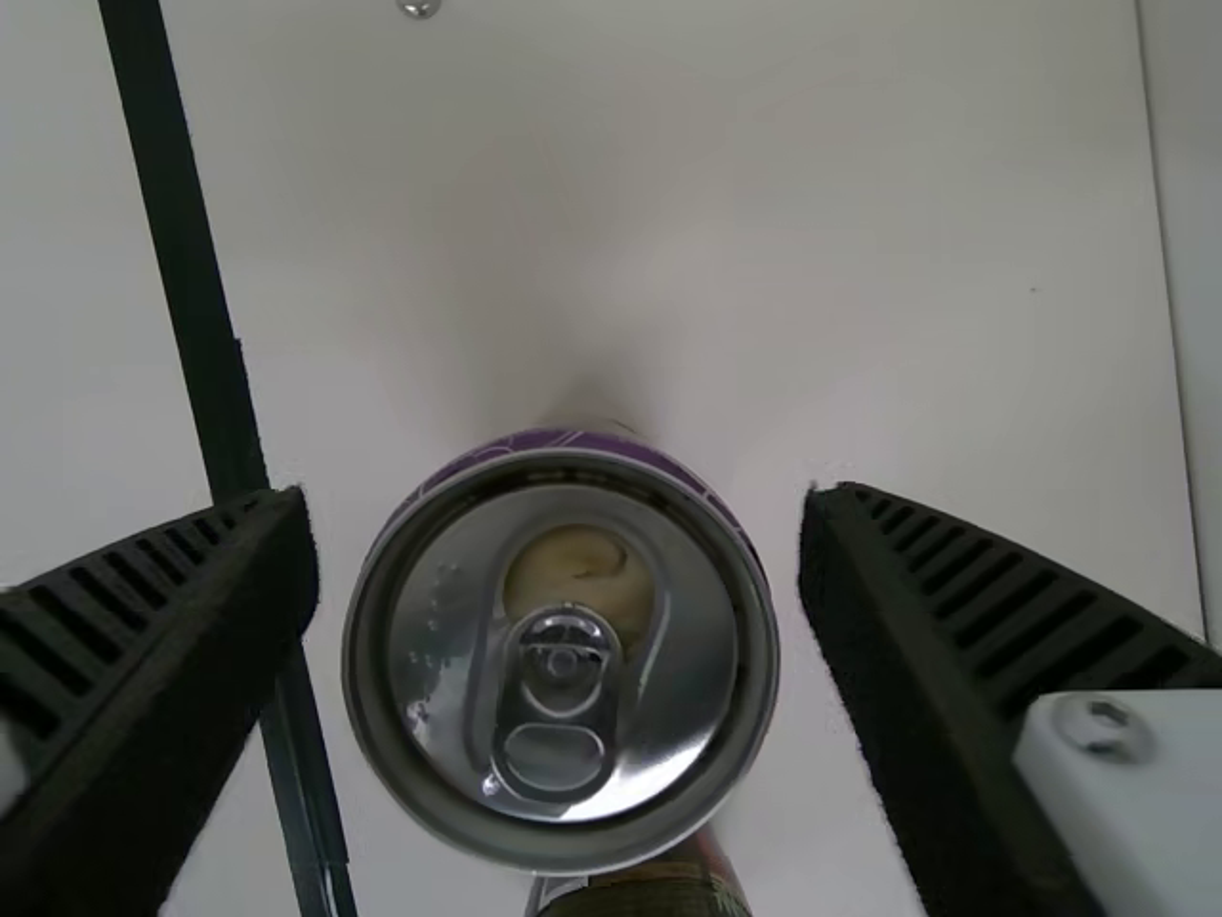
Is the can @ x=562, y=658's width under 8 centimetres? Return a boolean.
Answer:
true
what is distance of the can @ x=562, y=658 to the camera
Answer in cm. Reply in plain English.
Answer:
The can @ x=562, y=658 sits about 9.3 centimetres away.
